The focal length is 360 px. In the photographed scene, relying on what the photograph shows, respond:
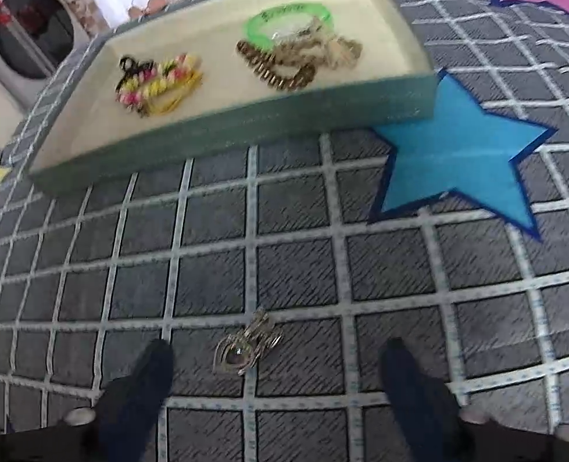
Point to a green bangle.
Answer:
(285, 20)

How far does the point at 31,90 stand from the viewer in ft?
3.804

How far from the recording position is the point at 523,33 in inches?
8.63

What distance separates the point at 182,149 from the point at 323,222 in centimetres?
10.1

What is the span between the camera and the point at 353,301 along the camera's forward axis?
150 mm

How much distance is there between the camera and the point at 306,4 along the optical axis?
0.903ft

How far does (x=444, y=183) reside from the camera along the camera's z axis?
0.167 meters

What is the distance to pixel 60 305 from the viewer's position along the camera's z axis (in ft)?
0.615

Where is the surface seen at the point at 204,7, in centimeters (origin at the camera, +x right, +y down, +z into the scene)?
(-7.9, -22.9, 30.7)

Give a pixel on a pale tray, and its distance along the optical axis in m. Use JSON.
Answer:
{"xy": [239, 130], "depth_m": 0.198}

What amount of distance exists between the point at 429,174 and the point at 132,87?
247 millimetres

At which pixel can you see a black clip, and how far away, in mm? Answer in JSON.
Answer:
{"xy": [131, 66], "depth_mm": 280}

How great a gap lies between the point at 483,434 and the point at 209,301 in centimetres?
13.2

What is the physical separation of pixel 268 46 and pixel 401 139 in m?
0.133

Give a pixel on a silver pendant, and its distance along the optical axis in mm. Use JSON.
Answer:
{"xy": [244, 348], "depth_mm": 149}

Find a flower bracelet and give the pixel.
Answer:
(163,81)

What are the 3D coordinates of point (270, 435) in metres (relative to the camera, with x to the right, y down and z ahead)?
(-0.005, 0.082, 0.127)

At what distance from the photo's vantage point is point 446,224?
0.156 metres

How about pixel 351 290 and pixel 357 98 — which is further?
pixel 357 98

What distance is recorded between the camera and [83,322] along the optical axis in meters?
0.177

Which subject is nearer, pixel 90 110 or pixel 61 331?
pixel 61 331

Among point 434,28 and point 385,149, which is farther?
point 434,28
